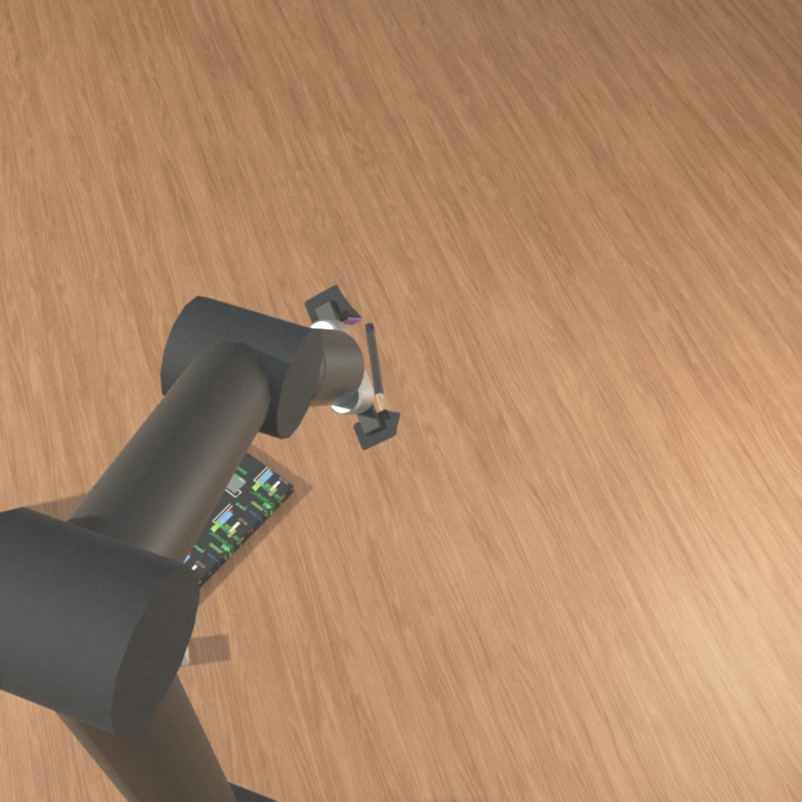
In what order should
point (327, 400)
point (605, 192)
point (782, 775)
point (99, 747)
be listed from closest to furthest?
point (99, 747) → point (327, 400) → point (782, 775) → point (605, 192)

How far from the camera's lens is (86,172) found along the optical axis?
168.3 cm

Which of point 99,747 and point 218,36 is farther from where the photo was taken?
point 218,36

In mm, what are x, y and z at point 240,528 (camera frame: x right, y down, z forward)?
(-199, 157, 1304)

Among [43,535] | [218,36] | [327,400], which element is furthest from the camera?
[218,36]

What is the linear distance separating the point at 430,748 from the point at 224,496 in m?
0.402

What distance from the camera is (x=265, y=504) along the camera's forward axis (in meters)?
1.323

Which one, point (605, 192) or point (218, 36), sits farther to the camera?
point (218, 36)

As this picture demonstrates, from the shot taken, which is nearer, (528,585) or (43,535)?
(43,535)

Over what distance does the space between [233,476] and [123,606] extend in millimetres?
830

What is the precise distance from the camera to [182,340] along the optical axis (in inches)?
32.45

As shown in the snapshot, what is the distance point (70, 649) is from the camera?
20.23 inches

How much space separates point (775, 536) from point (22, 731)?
928 millimetres

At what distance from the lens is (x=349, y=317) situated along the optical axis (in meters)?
1.057

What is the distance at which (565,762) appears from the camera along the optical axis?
116.1cm

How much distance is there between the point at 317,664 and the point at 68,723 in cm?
63.0

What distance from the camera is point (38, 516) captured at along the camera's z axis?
0.570 metres

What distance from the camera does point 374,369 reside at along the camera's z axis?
42.13 inches

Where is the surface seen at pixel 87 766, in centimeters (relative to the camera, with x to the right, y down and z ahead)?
(-34.3, 40.0, 115.3)

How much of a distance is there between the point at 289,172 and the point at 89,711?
1.278 meters

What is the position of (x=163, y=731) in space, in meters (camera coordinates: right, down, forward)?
(-0.148, 0.206, 0.656)

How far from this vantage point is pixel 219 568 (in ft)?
4.230

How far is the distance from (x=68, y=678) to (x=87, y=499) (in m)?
0.128
